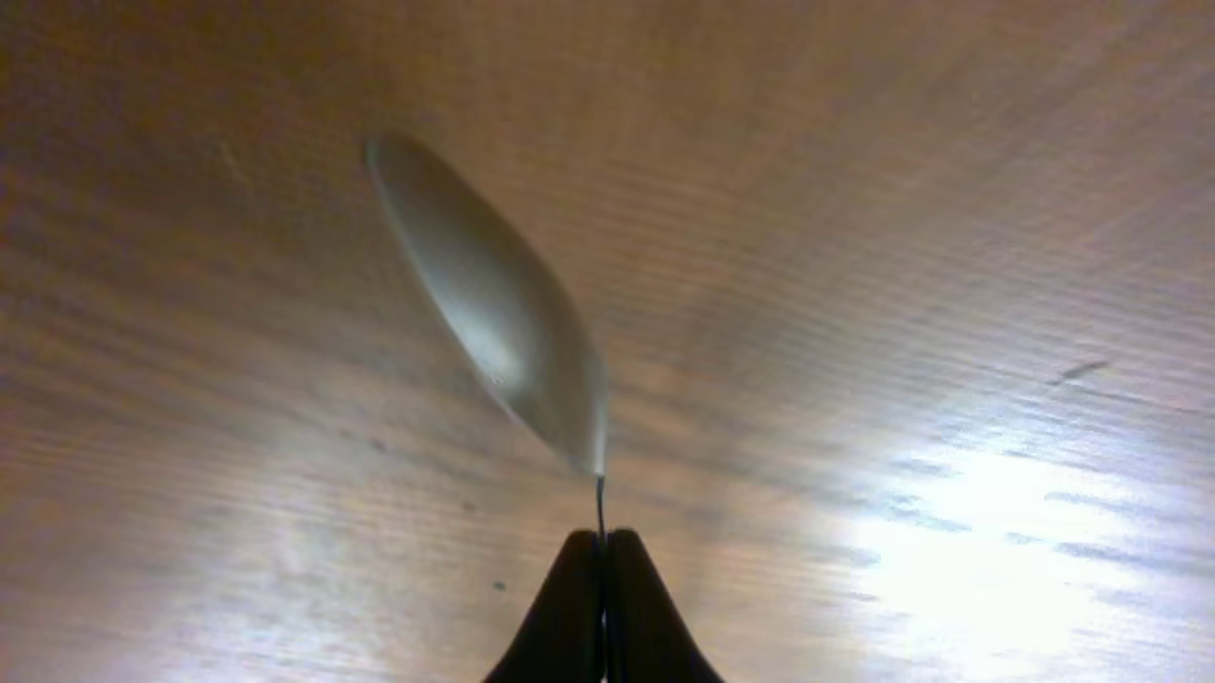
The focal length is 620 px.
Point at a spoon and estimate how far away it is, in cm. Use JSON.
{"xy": [496, 293], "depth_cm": 10.3}
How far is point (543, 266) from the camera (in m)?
0.101
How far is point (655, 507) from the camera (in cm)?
12.1
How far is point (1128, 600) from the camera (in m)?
0.128
